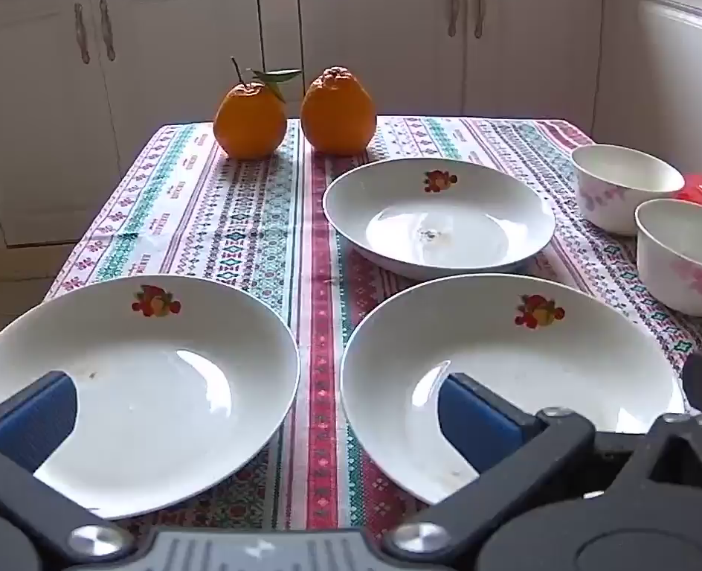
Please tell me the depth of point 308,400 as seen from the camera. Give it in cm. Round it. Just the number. 30
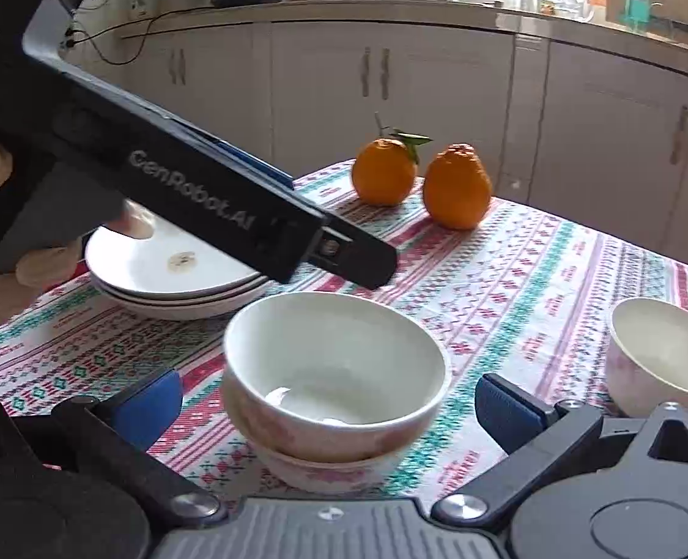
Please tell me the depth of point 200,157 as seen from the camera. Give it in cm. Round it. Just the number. 10
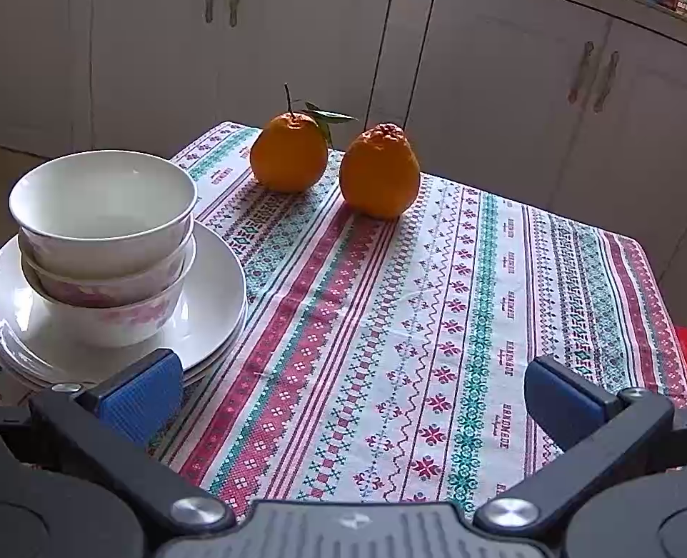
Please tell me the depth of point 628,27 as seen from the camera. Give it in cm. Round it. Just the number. 92
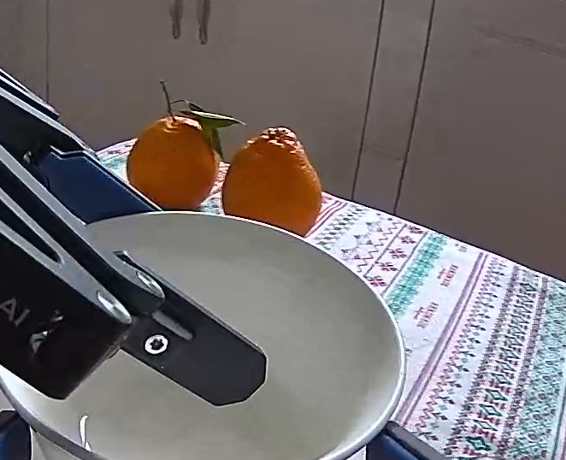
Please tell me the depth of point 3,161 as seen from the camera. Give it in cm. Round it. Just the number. 12
